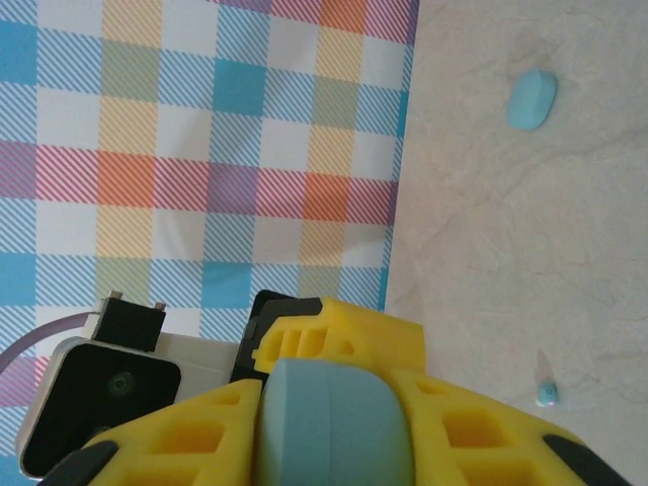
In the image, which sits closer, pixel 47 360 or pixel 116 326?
pixel 116 326

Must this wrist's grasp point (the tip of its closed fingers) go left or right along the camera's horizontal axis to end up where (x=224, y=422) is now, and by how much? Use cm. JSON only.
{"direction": "left", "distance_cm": 1.8}

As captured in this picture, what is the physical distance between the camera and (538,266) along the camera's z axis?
16.30 inches

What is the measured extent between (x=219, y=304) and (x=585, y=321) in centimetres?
56.5

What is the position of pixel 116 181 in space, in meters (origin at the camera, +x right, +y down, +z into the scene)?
(-0.336, -0.104, 0.657)

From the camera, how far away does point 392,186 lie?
2.594ft

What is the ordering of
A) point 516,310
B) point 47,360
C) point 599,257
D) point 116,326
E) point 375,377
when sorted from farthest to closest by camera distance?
point 47,360
point 516,310
point 599,257
point 116,326
point 375,377

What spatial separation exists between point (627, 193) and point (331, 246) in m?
0.502

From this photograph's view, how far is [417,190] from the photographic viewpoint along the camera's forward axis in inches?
26.01

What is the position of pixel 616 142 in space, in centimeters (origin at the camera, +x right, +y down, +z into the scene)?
(25.7, -8.9, 34.1)

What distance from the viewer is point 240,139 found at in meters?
0.701

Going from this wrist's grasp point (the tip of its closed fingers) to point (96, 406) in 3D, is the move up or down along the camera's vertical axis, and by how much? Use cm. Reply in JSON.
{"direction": "down", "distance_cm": 1.9}

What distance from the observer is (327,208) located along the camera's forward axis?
76.0 centimetres

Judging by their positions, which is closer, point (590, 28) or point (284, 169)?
point (590, 28)

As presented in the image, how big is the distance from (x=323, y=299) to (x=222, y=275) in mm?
628

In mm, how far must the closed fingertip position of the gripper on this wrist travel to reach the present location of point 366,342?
18

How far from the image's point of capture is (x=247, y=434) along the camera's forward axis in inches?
2.57

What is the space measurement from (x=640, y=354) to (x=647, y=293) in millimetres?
50

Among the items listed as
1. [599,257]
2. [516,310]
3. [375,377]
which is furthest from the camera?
[516,310]

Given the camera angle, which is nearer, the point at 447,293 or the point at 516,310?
the point at 516,310

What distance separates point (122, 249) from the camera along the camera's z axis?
67.3cm

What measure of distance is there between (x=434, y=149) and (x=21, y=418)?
0.814 meters

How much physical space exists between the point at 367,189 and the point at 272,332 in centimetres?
66.3

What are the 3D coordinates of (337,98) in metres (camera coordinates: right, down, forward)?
(0.034, -0.271, 0.739)

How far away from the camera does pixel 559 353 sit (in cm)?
38.4

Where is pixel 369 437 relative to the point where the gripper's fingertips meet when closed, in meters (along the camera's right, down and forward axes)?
(0.007, -0.001, -0.024)

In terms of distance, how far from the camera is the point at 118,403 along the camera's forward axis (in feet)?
0.446
